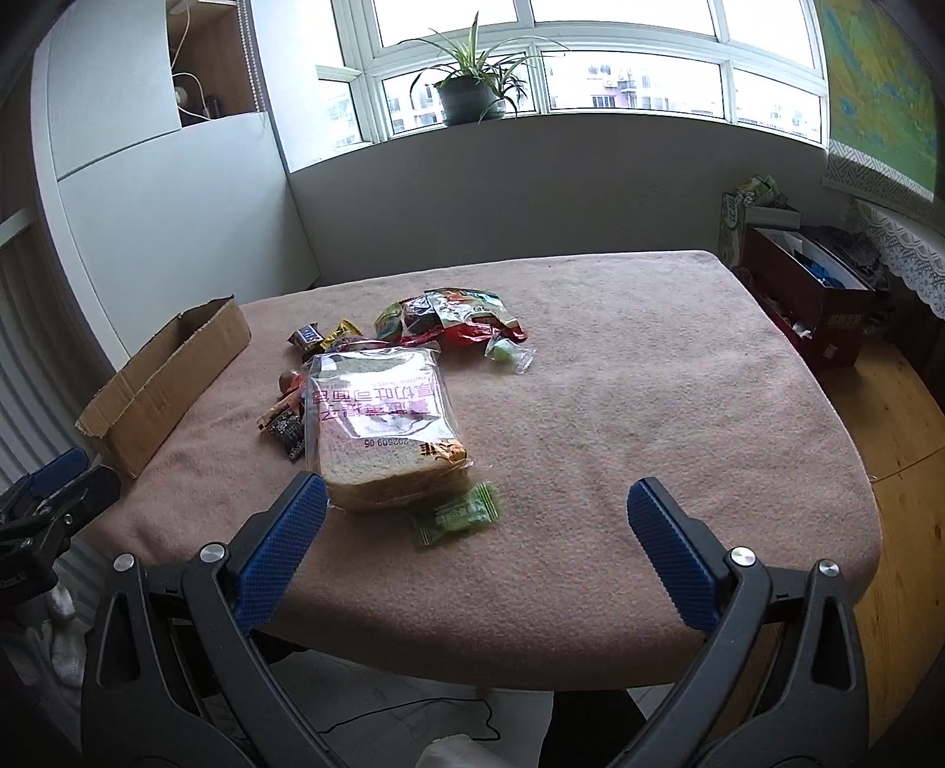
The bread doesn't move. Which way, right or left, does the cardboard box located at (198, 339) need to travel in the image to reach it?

Right

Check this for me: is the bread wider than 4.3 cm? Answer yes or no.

Yes

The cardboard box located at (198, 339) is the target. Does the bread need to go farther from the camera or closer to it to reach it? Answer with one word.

Farther

